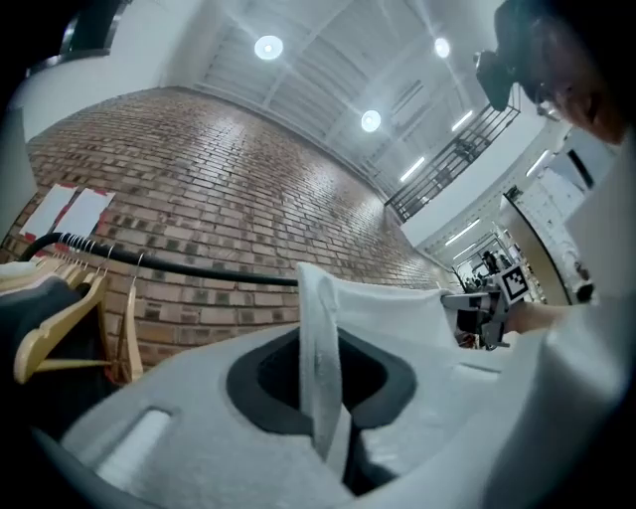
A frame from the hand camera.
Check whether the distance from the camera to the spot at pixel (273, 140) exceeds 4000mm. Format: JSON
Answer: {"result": false}
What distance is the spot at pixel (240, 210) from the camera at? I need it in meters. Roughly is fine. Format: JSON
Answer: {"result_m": 0.72}
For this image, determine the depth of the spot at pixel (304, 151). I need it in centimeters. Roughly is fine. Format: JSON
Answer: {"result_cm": 229}
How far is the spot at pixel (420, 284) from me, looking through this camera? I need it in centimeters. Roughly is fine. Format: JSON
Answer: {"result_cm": 187}
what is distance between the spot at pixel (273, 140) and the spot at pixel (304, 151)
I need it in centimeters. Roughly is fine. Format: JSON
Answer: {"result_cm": 68}
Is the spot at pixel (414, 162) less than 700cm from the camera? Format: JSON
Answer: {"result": true}
